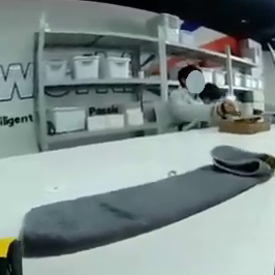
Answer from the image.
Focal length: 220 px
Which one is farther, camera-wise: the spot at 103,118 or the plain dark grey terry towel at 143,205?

the spot at 103,118

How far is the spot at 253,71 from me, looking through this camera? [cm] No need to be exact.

about 455 cm

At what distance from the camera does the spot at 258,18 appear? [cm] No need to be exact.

about 349 cm

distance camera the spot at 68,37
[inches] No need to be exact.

about 88 in

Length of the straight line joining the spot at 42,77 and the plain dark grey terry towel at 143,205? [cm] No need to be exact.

about 195 cm

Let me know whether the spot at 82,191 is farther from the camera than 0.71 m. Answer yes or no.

no

